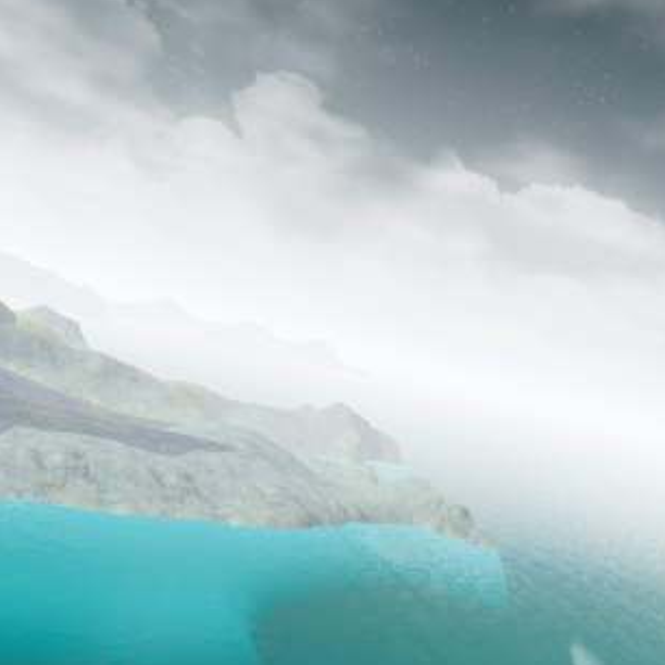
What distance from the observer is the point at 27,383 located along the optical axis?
223 feet

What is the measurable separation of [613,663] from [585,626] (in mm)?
8651

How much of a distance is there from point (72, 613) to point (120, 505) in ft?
36.6

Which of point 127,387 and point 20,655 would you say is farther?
point 127,387

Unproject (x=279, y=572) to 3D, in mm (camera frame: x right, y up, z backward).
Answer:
(-3377, -16684, -48882)

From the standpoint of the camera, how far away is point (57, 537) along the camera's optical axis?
4282 centimetres

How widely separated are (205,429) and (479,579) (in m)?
27.2

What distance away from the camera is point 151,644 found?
35741 millimetres

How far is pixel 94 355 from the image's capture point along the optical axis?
256 ft

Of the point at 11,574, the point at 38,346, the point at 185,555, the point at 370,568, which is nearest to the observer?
the point at 11,574

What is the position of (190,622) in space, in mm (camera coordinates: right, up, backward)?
(-7076, -15010, -36989)

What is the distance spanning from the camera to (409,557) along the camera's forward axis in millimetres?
60154

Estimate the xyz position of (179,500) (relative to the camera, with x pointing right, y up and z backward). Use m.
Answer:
(-10.22, -11.70, -49.61)

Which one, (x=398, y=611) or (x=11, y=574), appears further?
(x=398, y=611)

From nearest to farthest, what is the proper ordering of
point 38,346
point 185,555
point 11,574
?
point 11,574, point 185,555, point 38,346

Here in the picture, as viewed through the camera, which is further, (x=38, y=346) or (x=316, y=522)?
(x=38, y=346)

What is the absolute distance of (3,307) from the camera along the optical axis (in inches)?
3031

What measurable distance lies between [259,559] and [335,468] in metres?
29.2

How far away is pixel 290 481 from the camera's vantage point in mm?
58197

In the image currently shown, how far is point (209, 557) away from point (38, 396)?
2796 cm

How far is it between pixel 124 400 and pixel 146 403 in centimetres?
220

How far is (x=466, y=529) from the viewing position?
61033 mm

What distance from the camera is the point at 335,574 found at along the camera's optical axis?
177 feet
